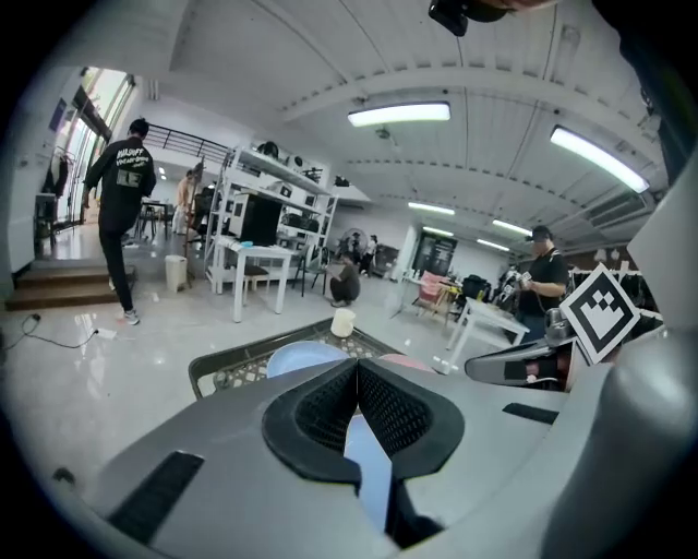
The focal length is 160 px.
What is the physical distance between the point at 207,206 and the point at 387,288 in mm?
4487

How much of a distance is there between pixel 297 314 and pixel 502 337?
2278mm

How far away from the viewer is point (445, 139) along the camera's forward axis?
172.1 centimetres

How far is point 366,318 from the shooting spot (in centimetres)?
241.6

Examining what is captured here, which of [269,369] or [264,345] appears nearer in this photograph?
[269,369]

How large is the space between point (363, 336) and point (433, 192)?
4.180 m

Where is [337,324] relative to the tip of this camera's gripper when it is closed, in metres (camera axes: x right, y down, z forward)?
(-0.072, 0.126, 0.509)

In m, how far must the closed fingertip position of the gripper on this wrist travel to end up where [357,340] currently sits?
0.590

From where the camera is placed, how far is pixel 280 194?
87.13 inches

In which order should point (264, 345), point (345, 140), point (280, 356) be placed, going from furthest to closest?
point (345, 140) > point (264, 345) > point (280, 356)

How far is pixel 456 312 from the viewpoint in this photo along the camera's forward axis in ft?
11.188

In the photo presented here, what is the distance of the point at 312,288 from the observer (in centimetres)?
295.1

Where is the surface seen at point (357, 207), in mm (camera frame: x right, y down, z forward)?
(105, -2565, 5752)

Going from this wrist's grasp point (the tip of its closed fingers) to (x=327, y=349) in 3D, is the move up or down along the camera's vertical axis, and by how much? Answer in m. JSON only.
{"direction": "down", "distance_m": 0.173}

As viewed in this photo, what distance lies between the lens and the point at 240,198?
1319mm

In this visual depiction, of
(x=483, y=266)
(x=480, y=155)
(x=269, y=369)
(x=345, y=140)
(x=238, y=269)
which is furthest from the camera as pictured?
(x=483, y=266)

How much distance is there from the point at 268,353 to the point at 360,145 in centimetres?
343.4

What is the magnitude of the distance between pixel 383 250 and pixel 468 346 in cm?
402.6

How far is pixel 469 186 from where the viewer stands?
2616mm

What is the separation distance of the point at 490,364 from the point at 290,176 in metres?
2.931

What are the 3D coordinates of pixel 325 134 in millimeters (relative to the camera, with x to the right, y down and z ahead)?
(-517, -2578, 2394)

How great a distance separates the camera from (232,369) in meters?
0.334

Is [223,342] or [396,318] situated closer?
[223,342]

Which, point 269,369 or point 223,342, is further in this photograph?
point 223,342

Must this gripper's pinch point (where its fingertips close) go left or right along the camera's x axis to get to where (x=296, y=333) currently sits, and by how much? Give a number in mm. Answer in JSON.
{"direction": "left", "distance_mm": 222}

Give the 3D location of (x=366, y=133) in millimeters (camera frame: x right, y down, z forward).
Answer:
(204, -2338, 2164)

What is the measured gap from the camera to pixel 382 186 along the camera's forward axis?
13.771 feet
